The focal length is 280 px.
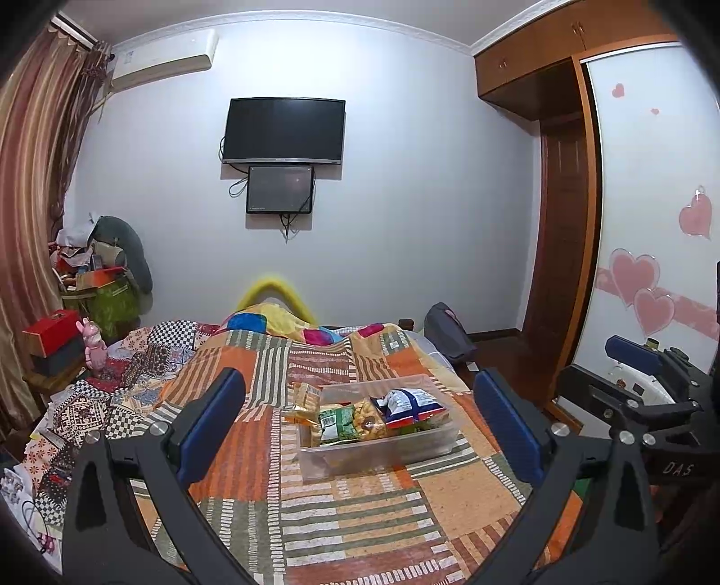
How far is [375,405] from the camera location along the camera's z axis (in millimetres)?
404

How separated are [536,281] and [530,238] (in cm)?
37.3

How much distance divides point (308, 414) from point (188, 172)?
1645 millimetres

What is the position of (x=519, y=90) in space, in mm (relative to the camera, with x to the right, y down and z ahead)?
(1121, -1425, 1323)

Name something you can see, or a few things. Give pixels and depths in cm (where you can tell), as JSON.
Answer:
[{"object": "clear plastic bin", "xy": [382, 449]}, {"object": "bed", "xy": [360, 517], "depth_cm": 27.2}, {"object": "blue-and-white bag", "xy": [415, 405], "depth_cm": 37.1}, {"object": "green packet", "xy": [337, 420], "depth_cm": 35.9}, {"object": "yellow snack bag", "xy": [371, 420], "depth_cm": 37.3}]

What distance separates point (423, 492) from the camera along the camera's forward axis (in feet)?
1.021

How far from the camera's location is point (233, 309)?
5.373ft

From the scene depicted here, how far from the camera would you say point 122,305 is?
1191mm

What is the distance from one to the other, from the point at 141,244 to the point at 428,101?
2.136m

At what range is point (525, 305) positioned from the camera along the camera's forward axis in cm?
219.4

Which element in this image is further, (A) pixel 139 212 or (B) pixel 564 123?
(B) pixel 564 123

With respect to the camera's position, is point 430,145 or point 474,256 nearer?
point 430,145

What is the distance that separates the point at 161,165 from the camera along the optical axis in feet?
4.170

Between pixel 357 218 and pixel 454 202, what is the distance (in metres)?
0.718

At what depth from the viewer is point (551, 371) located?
1699mm

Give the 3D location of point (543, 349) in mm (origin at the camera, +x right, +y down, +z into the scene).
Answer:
(1530, 482, 1928)

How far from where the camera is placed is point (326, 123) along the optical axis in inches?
55.87

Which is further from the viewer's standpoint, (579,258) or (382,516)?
(579,258)
